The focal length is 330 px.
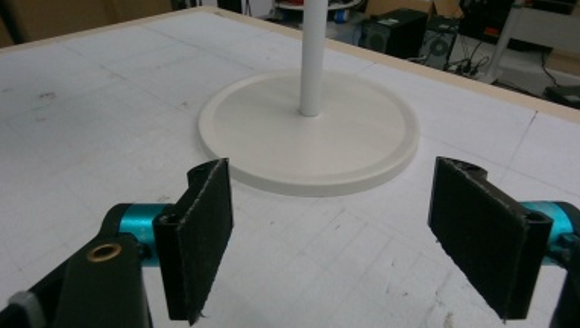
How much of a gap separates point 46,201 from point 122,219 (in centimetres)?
21.3

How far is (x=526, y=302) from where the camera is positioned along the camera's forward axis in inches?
2.69

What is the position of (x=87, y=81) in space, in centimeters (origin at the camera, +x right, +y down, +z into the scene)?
(-24.4, -10.0, 40.1)

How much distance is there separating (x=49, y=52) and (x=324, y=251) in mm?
497

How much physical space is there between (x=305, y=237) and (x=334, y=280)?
35 millimetres

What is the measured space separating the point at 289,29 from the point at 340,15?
8.677 ft

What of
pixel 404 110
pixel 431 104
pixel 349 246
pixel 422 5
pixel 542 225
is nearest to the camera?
pixel 542 225

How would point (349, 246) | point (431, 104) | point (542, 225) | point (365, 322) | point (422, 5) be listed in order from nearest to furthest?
1. point (542, 225)
2. point (365, 322)
3. point (349, 246)
4. point (431, 104)
5. point (422, 5)

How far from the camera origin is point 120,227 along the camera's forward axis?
0.254ft

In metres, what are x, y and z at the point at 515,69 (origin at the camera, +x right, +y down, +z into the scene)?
(1.520, -0.640, 2.179)

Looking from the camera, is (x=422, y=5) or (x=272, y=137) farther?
(x=422, y=5)

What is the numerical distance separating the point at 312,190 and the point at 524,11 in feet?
6.426

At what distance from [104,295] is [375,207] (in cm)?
20.7

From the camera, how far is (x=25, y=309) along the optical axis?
0.061 metres

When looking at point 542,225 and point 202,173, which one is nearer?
point 542,225

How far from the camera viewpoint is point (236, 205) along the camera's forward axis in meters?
0.240

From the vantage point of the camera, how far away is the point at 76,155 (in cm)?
28.5

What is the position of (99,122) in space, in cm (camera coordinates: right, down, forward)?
(-18.7, -4.1, 32.8)

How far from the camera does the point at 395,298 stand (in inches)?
7.21

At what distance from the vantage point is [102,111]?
34.4 cm

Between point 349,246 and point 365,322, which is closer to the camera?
point 365,322

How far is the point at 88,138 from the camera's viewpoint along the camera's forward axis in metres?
0.306

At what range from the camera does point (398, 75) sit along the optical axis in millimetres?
424
